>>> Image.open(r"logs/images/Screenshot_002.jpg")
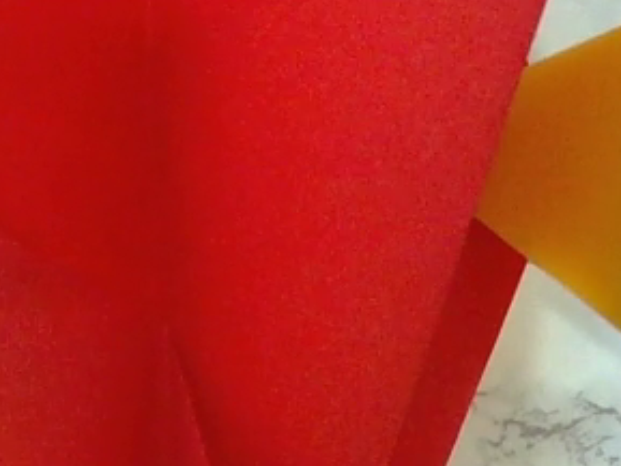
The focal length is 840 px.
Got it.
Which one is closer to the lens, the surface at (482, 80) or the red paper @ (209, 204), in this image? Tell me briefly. The surface at (482, 80) is the nearer one.
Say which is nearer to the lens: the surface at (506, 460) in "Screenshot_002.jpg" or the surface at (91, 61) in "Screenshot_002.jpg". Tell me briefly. The surface at (91, 61) in "Screenshot_002.jpg" is nearer.
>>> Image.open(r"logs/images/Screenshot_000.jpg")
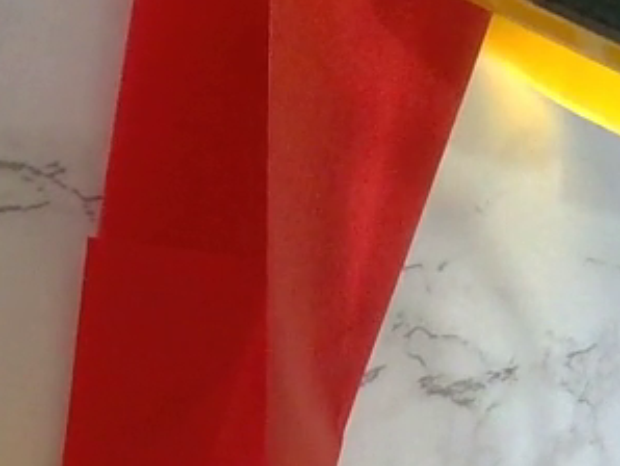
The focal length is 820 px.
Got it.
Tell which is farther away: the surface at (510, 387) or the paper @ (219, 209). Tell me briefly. The surface at (510, 387) is farther.
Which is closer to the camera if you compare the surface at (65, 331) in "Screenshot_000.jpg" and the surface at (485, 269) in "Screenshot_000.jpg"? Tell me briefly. Going with the surface at (65, 331) in "Screenshot_000.jpg".
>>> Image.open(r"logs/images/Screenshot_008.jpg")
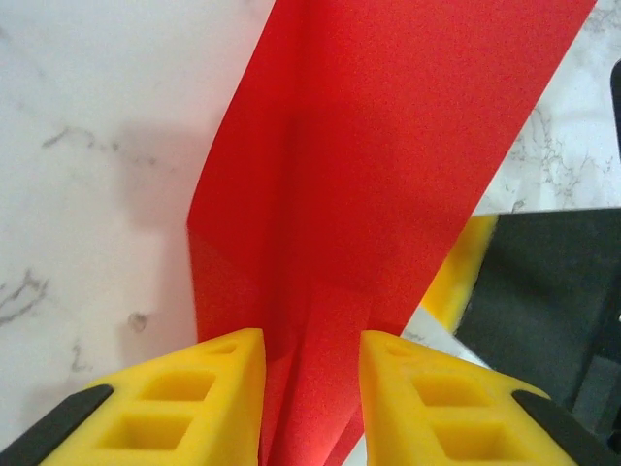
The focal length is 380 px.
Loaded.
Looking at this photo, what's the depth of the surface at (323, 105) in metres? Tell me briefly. The camera is 0.110 m from the surface at (323, 105).
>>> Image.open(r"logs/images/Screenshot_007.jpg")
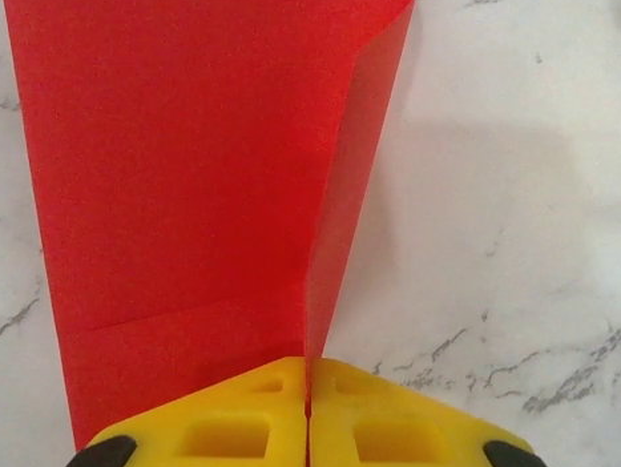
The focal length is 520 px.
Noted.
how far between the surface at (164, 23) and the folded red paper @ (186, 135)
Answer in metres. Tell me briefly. Approximately 0.029 m.
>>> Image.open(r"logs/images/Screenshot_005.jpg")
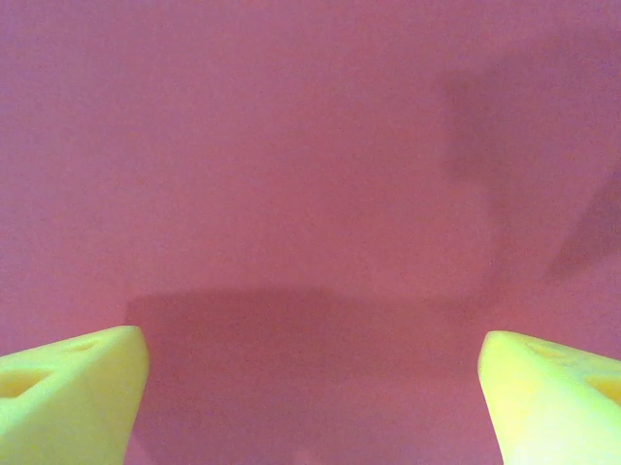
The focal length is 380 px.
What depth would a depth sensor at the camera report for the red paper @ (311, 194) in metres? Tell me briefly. 0.092 m.
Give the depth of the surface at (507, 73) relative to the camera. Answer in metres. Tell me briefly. Estimated at 0.087 m.
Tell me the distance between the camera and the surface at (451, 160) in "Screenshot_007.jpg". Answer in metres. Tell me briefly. Looks like 0.123 m.
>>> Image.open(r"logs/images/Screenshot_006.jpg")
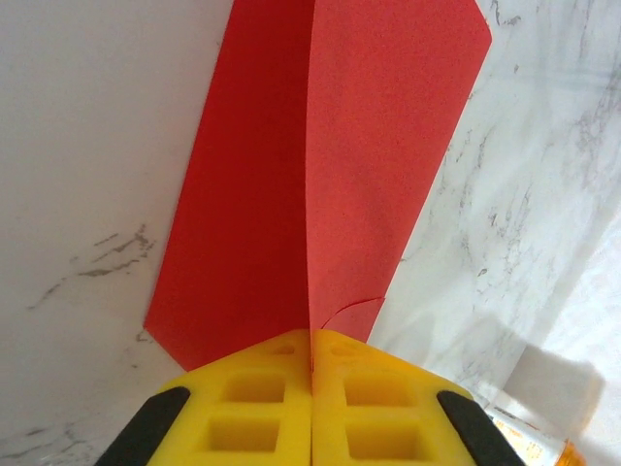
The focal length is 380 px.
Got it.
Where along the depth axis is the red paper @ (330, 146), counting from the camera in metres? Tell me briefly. That's 0.093 m.
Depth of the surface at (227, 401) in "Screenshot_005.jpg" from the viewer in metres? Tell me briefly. The depth is 0.103 m.
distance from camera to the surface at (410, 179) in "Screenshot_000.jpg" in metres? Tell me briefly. Looks like 0.121 m.
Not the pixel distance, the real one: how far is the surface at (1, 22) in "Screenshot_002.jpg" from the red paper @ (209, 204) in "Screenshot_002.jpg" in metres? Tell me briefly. About 0.029 m.
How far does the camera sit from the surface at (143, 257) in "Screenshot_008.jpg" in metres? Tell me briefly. Depth: 0.098 m.
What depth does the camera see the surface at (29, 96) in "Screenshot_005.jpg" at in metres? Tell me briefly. That's 0.088 m.
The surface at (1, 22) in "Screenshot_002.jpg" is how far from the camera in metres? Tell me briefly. 0.093 m.
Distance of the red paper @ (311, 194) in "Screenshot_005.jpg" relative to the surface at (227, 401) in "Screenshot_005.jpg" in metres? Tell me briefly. Straight line: 0.061 m.
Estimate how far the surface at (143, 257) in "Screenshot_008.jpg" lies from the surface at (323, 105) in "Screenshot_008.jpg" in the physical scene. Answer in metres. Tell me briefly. About 0.065 m apart.
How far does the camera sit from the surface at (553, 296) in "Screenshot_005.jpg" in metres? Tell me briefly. It's about 0.097 m away.
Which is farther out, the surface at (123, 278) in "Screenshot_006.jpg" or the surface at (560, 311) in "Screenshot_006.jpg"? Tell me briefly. That would be the surface at (560, 311) in "Screenshot_006.jpg".
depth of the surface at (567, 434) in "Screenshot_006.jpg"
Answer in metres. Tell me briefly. The depth is 0.560 m.
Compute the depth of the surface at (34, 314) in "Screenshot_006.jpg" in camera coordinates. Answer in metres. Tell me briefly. The depth is 0.063 m.
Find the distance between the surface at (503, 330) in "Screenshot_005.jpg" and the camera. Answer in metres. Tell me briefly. Estimated at 0.099 m.
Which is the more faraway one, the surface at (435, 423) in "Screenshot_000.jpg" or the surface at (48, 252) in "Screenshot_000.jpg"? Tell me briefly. The surface at (435, 423) in "Screenshot_000.jpg" is further away.
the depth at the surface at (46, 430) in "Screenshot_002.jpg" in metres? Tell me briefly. I'd estimate 0.097 m.
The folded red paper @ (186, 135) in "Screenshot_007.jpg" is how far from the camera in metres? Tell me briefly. Around 0.111 m.
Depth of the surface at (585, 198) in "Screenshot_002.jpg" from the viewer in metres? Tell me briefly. 0.084 m.
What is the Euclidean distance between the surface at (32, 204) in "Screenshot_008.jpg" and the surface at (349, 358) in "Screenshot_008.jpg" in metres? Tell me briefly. That's roughly 0.086 m.
